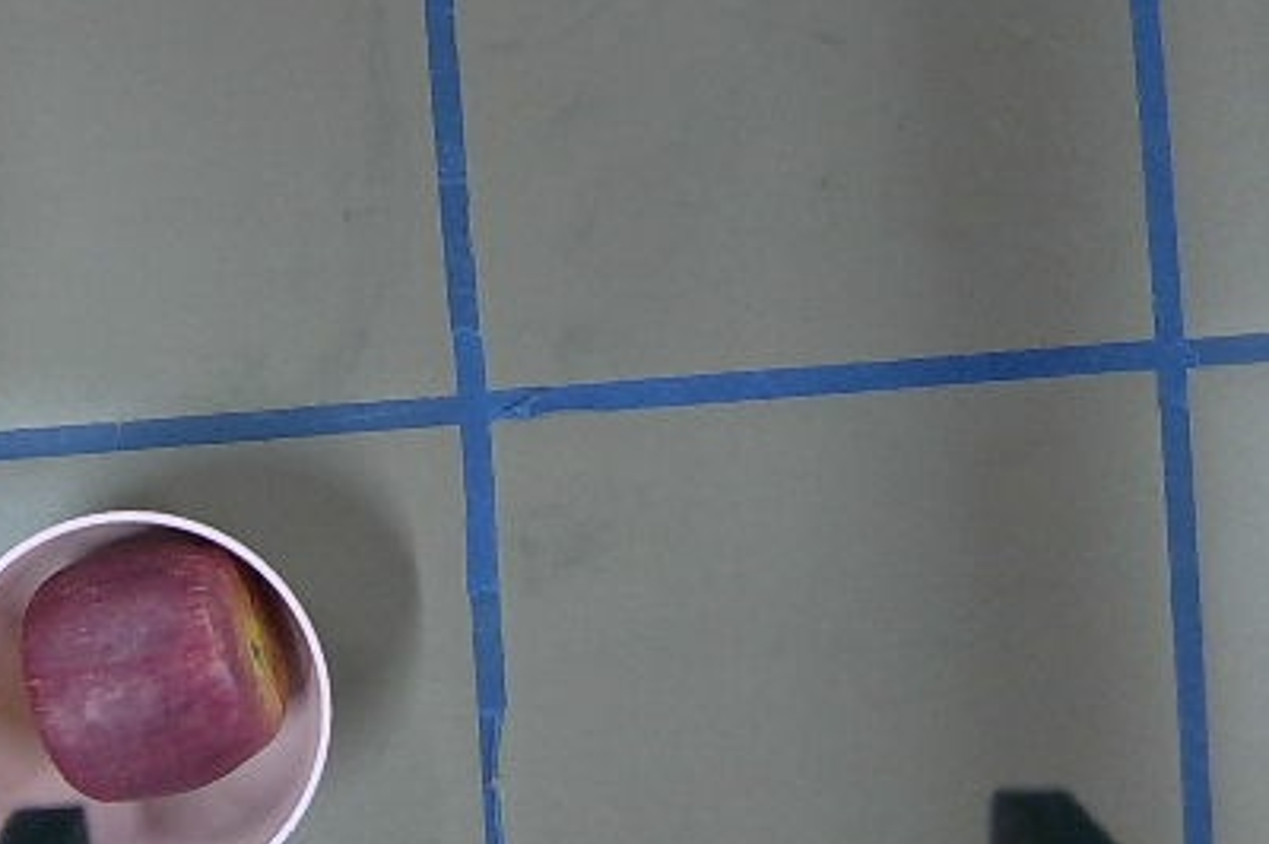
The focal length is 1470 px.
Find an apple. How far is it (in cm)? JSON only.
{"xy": [150, 645], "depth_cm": 42.7}
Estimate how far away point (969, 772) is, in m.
0.491
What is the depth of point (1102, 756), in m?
0.492
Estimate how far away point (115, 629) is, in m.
0.429
